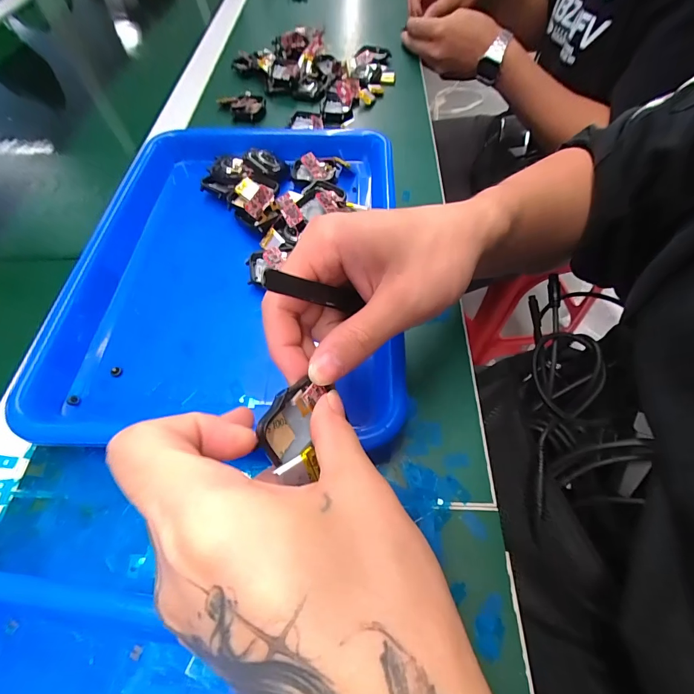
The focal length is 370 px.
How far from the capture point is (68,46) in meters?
0.848

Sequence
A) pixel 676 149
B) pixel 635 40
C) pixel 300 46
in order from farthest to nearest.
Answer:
pixel 300 46, pixel 635 40, pixel 676 149

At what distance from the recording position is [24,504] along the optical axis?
22.9 centimetres

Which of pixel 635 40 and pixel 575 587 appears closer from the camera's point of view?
pixel 575 587

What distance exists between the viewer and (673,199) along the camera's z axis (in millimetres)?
246

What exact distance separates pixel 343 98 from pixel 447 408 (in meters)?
0.413

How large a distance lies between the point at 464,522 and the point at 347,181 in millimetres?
330

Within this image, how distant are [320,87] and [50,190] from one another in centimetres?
109.9

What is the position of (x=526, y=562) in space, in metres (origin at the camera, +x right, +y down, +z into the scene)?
(0.153, 0.183, 0.316)

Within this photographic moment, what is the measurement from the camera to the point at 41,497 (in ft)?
0.759

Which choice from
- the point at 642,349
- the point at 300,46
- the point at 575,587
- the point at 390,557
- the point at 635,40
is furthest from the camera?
the point at 300,46

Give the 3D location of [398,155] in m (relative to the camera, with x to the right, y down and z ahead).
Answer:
(0.079, -0.296, 0.575)

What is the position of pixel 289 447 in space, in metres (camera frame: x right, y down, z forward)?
(-0.026, 0.046, 0.171)

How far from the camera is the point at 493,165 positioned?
631mm

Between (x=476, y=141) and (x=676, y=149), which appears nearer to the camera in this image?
(x=676, y=149)

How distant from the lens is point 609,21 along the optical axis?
452 mm

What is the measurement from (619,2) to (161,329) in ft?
2.048

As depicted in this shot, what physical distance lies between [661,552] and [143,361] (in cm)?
37.9

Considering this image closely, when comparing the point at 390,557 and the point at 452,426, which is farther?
the point at 452,426

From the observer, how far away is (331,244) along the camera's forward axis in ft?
0.555

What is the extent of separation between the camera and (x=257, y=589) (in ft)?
0.299

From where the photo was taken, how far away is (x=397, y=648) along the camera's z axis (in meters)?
0.090

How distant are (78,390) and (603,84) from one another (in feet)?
2.141
